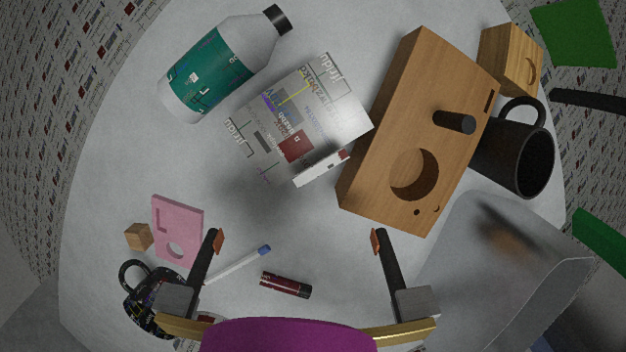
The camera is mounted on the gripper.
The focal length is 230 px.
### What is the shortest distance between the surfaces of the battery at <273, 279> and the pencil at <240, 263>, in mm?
21

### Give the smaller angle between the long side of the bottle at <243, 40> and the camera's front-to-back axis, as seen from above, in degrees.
56

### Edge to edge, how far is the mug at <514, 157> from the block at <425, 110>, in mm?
7

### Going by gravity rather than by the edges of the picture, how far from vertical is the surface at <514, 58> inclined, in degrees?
90

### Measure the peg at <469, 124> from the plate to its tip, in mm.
45

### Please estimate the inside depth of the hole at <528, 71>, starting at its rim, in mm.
6

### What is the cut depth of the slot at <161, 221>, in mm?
8

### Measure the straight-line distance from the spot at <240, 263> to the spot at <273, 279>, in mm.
48

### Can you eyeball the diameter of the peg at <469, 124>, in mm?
15

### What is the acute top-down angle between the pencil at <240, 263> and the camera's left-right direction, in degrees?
36

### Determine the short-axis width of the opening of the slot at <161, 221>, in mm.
17

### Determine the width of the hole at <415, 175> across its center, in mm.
51

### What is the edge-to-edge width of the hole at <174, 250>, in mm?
30

